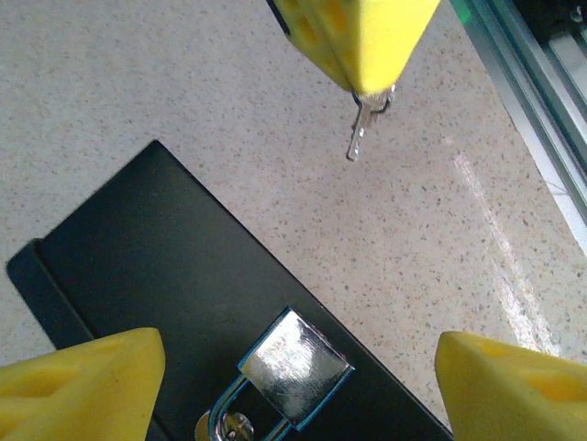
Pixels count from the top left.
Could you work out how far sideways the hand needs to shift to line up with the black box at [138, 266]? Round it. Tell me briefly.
That's 0.06m to the left.
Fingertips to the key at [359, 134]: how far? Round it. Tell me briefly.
approx 0.08m
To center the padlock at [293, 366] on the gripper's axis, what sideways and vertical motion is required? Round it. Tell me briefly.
0.00m to the left and 0.02m down should do it.
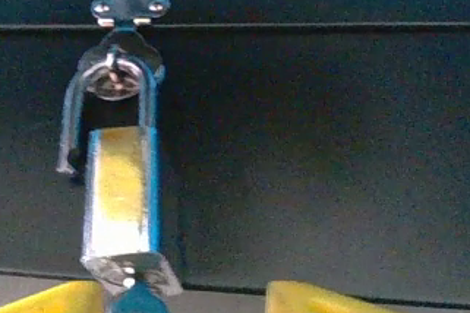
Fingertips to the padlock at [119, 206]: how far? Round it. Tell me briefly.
approx 0.03m
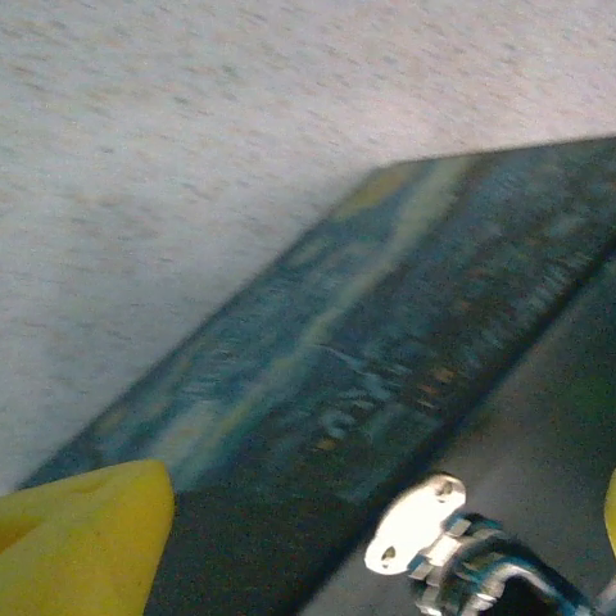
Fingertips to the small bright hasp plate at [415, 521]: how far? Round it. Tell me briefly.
approx 0.02m
